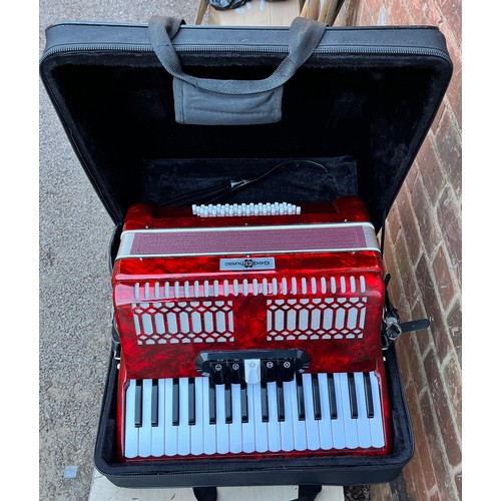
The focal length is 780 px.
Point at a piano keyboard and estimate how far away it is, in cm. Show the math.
Pixel: (252, 416)
Edges: (125, 420), (380, 412)
Size in pixels = √((380 - 125)² + (420 - 412)²) = 255 px
Real size ≈ 37.7 cm
Distance from the camera = focal length × real size / size in pixels = 780 × 37.7 / 255 = 115.3 cm
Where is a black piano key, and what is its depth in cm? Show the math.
Pixel: (154, 402)
Edges: (154, 379), (154, 425)
Size in pixels = 425 - 379 = 46 px
Real size ≈ 6.8 cm
Distance from the camera = focal length × real size / size in pixels = 780 × 6.8 / 46 = 115.3 cm
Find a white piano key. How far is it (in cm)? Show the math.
Pixel: (130, 423)
Edges: (130, 380), (130, 457)
Size in pixels = 457 - 380 = 77 px
Real size ≈ 11.3 cm
Distance from the camera = focal length × real size / size in pixels = 780 × 11.3 / 77 = 114.5 cm
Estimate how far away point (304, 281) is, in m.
1.108
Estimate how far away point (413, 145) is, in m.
1.131
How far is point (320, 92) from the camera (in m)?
1.180
